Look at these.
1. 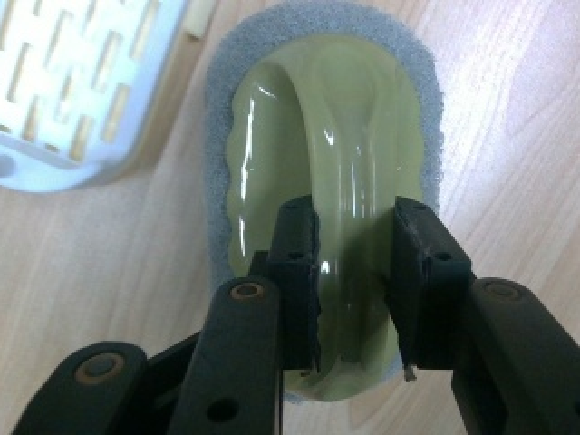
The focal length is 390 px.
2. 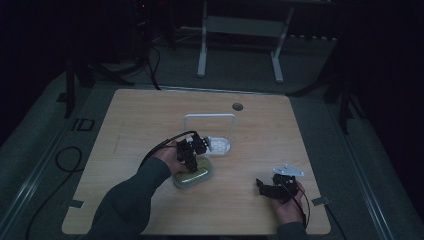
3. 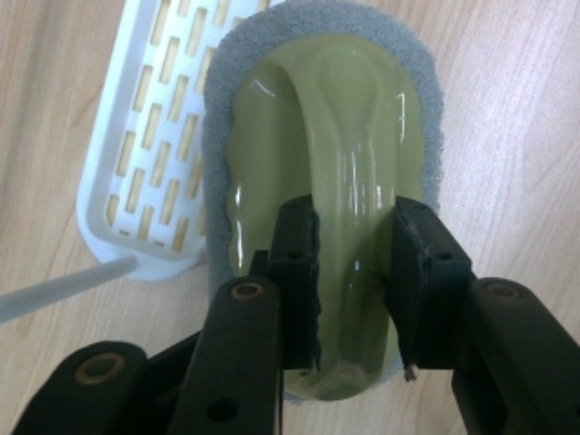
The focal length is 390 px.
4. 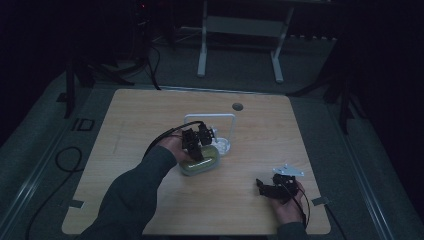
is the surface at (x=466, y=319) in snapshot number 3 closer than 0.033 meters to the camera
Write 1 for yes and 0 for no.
0
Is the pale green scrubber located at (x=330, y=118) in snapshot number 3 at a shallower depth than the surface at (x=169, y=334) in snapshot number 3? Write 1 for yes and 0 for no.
1
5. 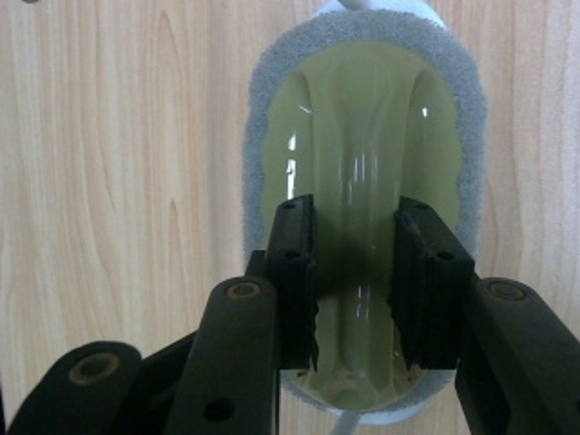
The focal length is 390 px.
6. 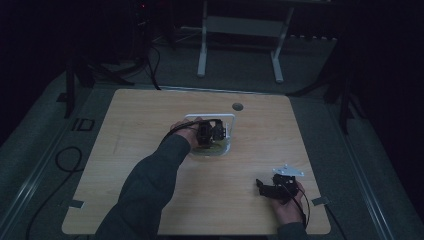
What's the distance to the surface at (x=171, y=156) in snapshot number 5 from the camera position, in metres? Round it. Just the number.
0.22
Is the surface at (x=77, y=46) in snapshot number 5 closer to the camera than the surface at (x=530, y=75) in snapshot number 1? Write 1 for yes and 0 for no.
0
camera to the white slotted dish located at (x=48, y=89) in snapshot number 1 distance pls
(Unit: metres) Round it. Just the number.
0.15
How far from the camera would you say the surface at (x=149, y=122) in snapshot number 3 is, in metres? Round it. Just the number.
0.19
